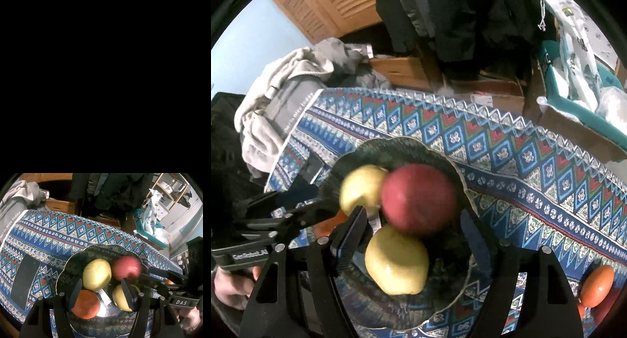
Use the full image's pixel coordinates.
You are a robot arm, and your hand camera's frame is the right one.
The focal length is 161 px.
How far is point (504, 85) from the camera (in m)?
0.474
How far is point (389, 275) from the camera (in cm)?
10.9
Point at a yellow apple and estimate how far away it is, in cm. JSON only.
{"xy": [395, 260], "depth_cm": 11.5}
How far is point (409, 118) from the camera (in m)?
0.251
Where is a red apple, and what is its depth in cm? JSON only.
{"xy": [419, 197], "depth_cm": 12.8}
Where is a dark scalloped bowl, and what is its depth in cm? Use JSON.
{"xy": [377, 146], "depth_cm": 20.9}
